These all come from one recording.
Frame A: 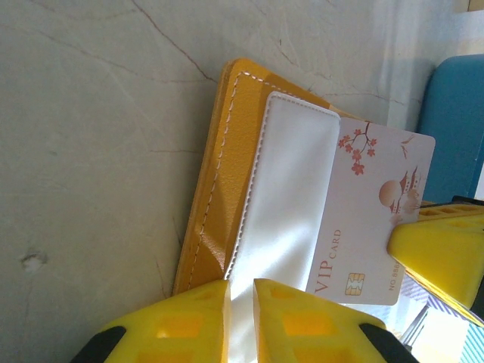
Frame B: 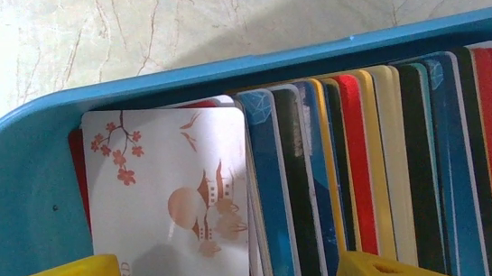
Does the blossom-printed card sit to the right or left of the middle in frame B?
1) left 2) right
1
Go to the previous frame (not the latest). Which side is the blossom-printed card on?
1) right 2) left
1
